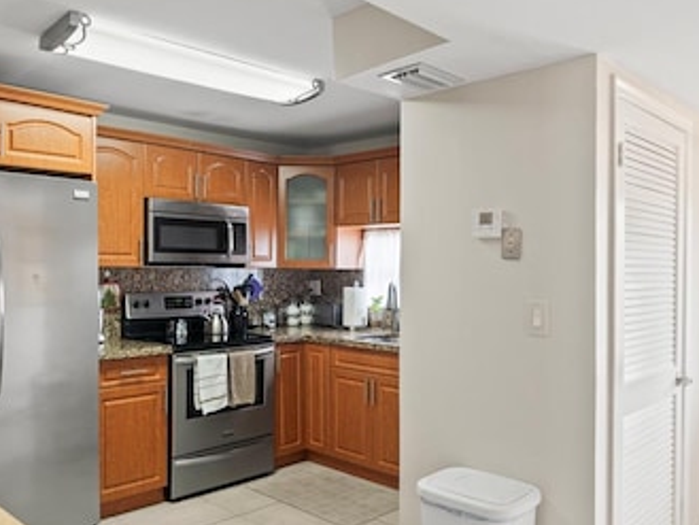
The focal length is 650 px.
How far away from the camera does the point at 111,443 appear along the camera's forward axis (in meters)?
3.52

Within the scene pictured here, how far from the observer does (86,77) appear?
334 centimetres

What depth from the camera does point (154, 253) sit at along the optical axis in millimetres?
4002

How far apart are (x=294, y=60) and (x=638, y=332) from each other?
1.88m

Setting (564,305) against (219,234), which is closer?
(564,305)

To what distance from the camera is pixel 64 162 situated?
127 inches

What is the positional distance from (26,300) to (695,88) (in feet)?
10.1

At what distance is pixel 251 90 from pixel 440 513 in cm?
213

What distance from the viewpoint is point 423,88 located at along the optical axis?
2587 mm

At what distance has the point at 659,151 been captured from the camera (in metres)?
2.74

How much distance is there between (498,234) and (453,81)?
2.04ft

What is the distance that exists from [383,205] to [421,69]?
2.22 m

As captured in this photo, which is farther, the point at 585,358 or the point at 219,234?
the point at 219,234

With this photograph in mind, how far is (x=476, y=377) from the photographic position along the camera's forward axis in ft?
8.41

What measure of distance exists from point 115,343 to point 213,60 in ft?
6.58

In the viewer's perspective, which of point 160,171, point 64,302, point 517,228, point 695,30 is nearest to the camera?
point 695,30

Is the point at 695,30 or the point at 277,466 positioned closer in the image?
the point at 695,30

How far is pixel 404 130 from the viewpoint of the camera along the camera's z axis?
9.33ft

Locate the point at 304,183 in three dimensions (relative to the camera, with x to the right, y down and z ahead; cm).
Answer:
(-34, -59, 489)

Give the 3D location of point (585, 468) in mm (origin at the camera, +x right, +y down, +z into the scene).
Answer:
(816, 715, 2268)

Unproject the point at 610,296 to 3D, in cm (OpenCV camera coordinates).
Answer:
(92, 12, 231)

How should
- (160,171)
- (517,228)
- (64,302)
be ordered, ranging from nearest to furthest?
(517,228), (64,302), (160,171)

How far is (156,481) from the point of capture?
371 centimetres
